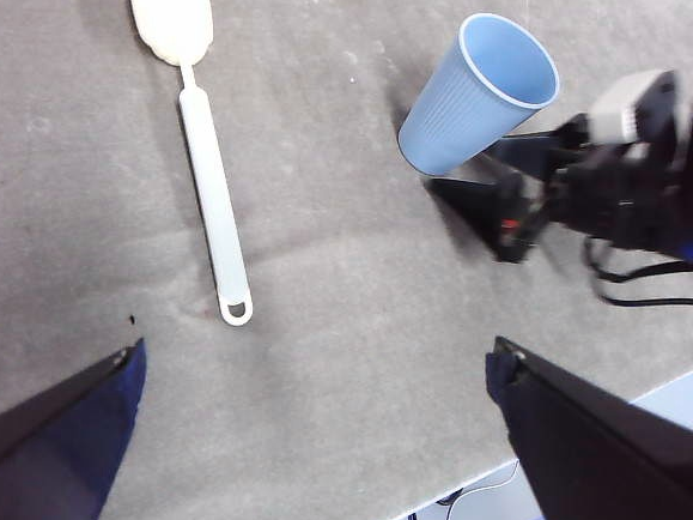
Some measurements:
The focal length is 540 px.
Is the brush at column 208, row 188 to your left, gripper-wise? Answer yes or no.
Answer:
Yes
What's the approach-axis offset to the brush at column 208, row 188 from the fingertips in inches?
Answer:
Approx. 8.9 in
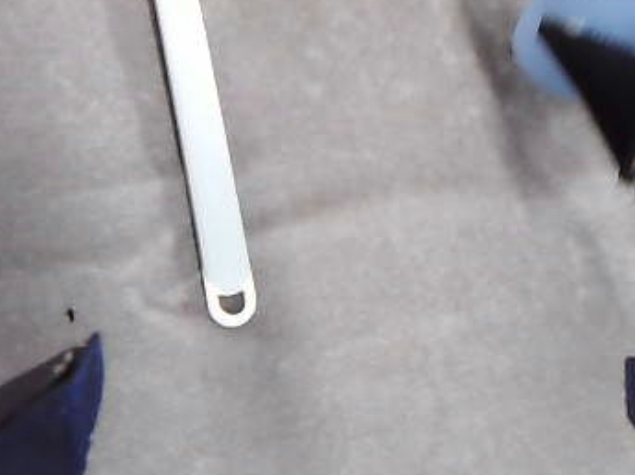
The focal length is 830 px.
Is the brush at column 179, row 65 to your left, gripper-wise? Answer yes or no.
Answer:
Yes
What's the approach-axis offset to the brush at column 179, row 65 from the fingertips in inches?
Answer:
Approx. 9.5 in
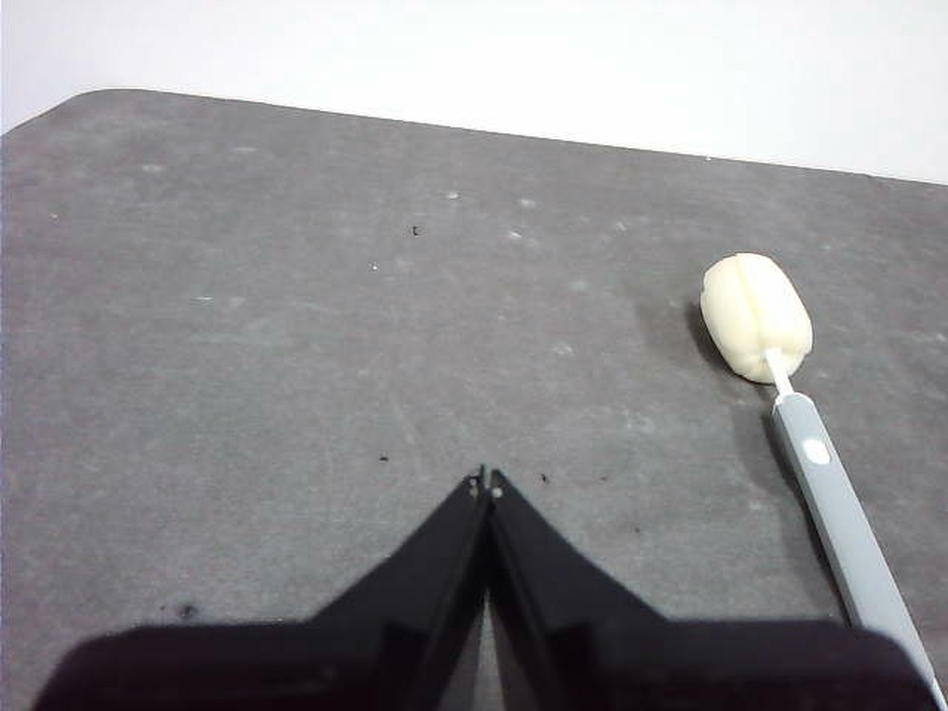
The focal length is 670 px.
Is the cup brush at column 808, row 446 to your left, gripper-wise? Answer yes or no.
Answer:
No
What's the approach-axis offset to the cup brush at column 808, row 446 from the fingertips in inches?
Answer:
Approx. 6.5 in
